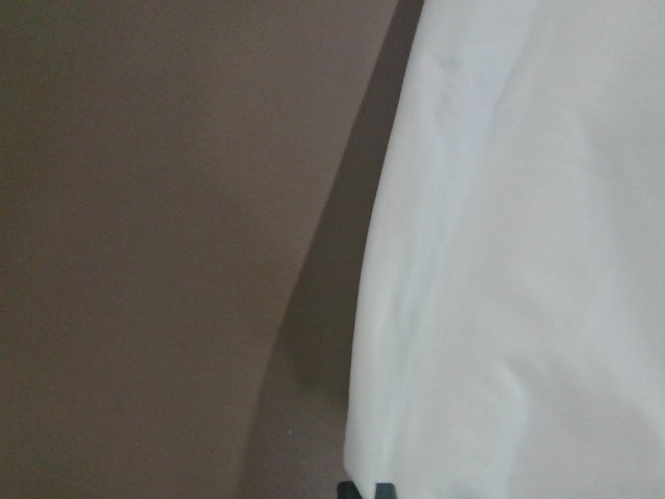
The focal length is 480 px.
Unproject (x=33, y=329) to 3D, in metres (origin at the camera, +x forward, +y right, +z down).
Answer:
(0.187, -0.116, 0.030)

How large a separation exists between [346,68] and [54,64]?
0.115m

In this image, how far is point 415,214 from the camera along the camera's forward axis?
18.7cm

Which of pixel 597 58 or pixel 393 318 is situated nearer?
pixel 393 318

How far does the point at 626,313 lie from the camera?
0.667 feet

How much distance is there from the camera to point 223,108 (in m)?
0.194

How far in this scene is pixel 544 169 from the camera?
20.2 cm

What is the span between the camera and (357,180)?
198 mm

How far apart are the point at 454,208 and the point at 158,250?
120 mm

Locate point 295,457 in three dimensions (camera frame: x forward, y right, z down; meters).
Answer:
(0.194, -0.015, 0.083)

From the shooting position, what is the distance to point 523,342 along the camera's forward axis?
198 mm

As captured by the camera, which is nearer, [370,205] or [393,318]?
[393,318]

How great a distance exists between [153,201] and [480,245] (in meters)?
0.133

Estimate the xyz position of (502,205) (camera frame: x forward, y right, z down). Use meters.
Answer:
(0.200, 0.070, -0.019)

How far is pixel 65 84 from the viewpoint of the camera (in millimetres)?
189

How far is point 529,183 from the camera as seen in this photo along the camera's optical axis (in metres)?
0.201

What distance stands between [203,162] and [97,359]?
0.287 feet

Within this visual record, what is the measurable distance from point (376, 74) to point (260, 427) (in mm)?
151

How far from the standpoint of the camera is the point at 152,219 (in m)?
0.191

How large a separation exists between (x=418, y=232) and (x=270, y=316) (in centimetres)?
6.7
